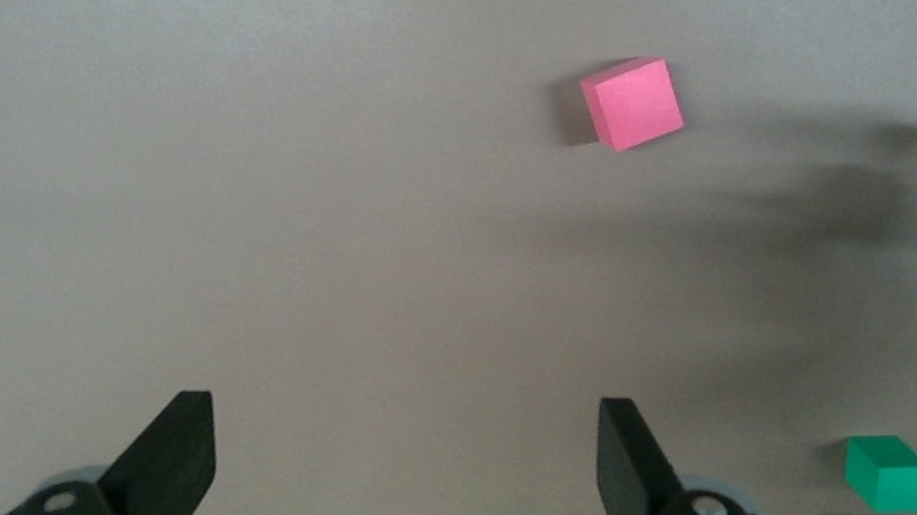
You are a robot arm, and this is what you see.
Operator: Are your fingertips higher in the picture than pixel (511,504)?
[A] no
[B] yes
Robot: B
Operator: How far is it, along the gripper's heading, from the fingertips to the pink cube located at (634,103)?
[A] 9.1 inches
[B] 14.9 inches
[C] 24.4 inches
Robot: B
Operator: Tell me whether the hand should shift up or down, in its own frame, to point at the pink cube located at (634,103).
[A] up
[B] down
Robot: A
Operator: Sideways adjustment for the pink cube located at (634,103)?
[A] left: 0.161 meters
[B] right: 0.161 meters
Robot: B
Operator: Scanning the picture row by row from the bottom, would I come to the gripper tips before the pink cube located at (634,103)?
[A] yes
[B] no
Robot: A
